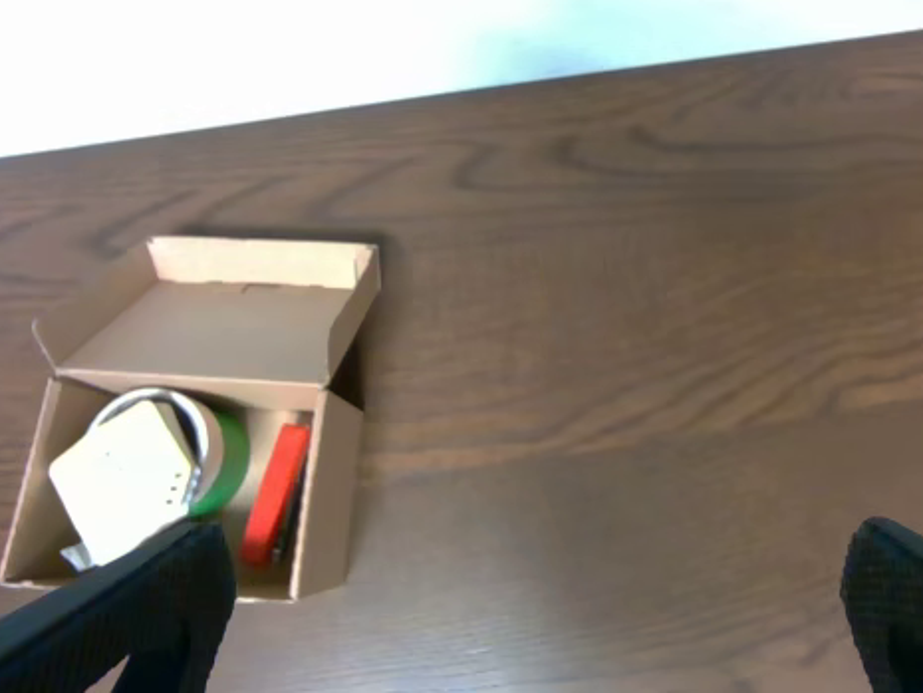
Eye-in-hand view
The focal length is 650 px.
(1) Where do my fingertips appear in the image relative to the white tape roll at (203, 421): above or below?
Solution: below
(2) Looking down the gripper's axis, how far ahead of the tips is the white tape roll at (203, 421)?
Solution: 30.8 centimeters
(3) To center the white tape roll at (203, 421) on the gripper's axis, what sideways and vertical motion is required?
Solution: left by 23.3 centimeters, then down by 17.1 centimeters
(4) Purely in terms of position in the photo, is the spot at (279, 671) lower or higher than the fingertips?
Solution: lower
